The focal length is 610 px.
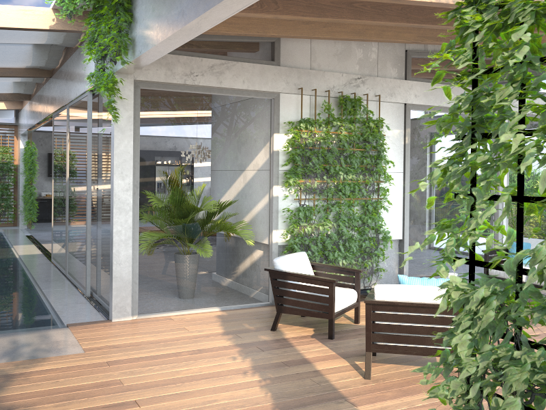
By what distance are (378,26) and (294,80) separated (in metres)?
1.25

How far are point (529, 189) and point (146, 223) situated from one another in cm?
623

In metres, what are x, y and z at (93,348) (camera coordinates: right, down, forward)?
(-1.65, 1.32, 5.68)

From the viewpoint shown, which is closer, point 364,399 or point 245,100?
point 364,399

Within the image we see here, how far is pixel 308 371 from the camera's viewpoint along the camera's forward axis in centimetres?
505

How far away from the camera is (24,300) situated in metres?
8.23

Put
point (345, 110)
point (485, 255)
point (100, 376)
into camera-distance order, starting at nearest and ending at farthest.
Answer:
point (100, 376)
point (345, 110)
point (485, 255)

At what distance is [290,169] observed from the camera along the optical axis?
24.4 feet

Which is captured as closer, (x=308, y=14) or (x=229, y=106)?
(x=308, y=14)

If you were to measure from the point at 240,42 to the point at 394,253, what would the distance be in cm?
362

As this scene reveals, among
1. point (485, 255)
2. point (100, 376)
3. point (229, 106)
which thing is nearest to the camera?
point (100, 376)

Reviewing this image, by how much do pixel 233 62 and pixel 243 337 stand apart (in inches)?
126

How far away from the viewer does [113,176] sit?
6637mm

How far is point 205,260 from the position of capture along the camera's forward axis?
7.22 meters

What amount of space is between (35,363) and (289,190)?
3422 mm

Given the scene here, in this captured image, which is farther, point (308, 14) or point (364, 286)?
point (364, 286)

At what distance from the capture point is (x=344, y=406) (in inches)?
169

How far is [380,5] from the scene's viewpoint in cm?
644

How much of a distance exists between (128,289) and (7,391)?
7.43 feet

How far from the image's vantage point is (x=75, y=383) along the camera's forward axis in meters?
4.74

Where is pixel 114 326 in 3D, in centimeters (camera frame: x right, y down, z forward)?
(-167, 128, 648)

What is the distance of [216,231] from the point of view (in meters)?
7.26

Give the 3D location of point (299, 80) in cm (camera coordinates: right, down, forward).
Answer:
(34, -158, 760)
